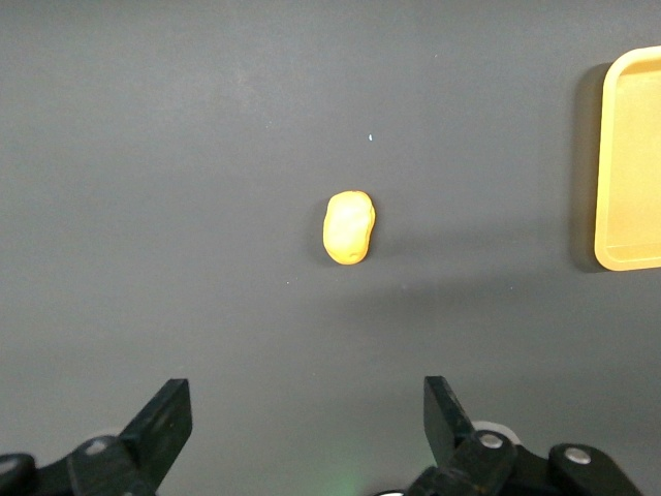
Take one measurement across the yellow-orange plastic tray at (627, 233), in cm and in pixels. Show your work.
Physical size ≈ 26.2 cm
Edges: (627, 53), (627, 269)
Size in the image = 269 − 53 = 216 px
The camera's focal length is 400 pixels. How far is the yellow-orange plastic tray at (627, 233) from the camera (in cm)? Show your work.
Distance = focal length × physical size ÷ size in the image = 400 × 26.2 ÷ 216 = 48.5 cm
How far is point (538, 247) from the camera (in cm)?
53.8
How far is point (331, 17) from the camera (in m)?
0.469
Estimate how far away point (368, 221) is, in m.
0.489
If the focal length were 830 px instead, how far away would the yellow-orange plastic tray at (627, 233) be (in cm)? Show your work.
Distance = focal length × physical size ÷ size in the image = 830 × 26.2 ÷ 216 = 100.7 cm
